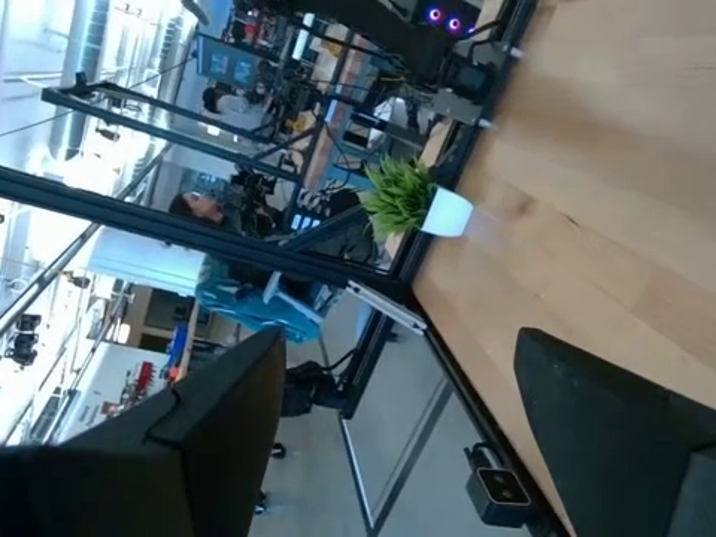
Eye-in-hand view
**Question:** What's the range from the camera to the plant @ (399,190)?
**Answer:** 0.67 m

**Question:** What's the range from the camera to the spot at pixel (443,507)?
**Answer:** 1.89 m

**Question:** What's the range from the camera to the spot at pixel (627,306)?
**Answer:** 0.42 m

